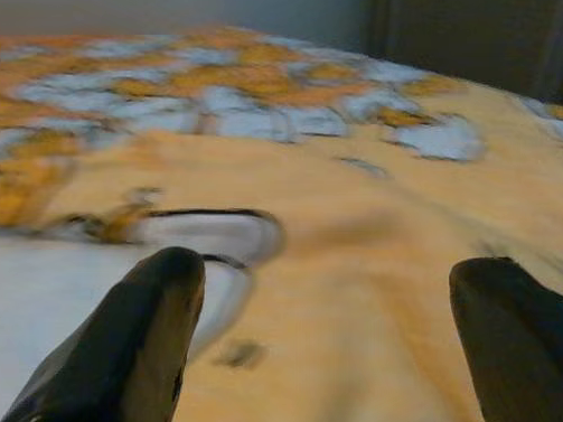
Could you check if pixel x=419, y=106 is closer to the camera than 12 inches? no
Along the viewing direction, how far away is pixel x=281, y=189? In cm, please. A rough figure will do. 36 centimetres
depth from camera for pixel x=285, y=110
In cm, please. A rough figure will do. 63 centimetres
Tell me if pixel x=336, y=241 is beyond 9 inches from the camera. yes
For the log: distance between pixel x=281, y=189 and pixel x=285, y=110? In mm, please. 302 millimetres
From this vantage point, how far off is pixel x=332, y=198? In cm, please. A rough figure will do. 34 centimetres
